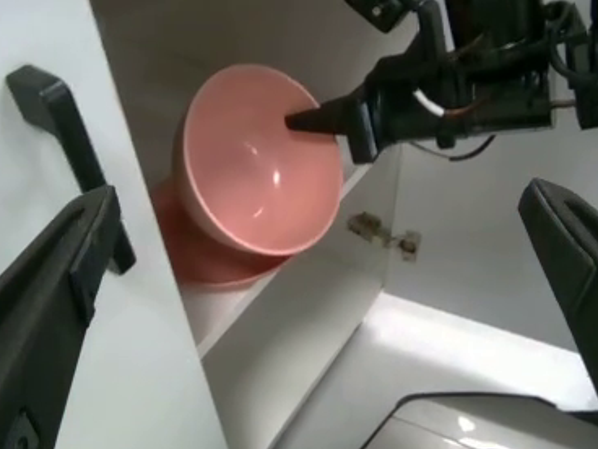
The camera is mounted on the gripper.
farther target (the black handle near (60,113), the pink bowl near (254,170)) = The pink bowl
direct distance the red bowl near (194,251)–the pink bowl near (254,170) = 9.0 centimetres
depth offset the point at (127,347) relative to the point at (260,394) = -38.5 centimetres
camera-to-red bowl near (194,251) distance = 47.2 centimetres
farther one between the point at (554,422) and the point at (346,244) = The point at (346,244)
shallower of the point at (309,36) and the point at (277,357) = The point at (309,36)
